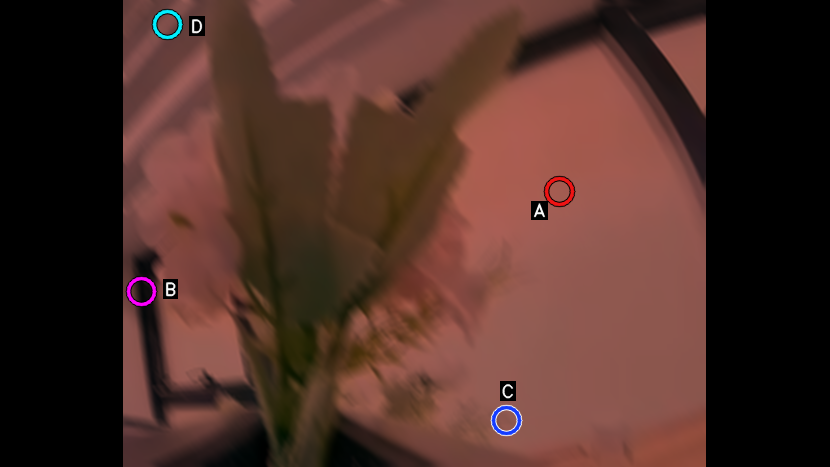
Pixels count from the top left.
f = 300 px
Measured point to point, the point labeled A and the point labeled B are 214.2 centimetres apart.
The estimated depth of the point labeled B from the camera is 125.3 centimetres.
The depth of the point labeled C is 87.8 centimetres.
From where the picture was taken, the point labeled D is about 58.6 centimetres away.
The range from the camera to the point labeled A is 97.2 centimetres.
